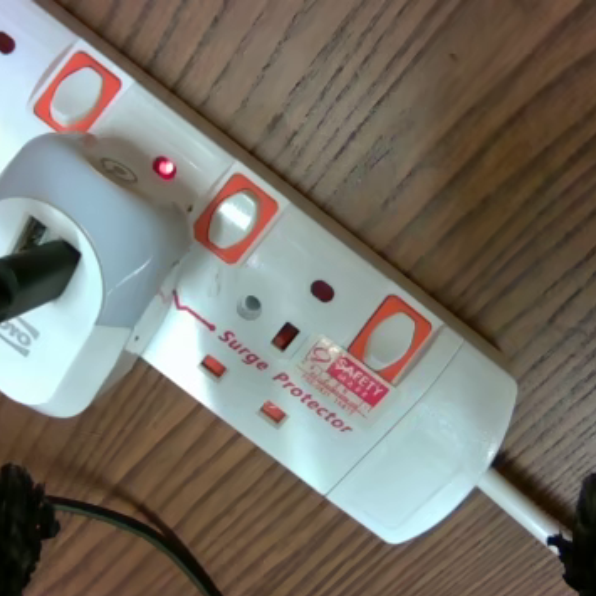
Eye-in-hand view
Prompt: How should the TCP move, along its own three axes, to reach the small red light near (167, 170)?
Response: Left by 1.6 inches, then up by 1.6 inches, then forward by 3.0 inches.

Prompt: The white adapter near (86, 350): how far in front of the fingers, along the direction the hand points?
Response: 1.7 inches.

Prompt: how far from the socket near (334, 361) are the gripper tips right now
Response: 2.4 inches.

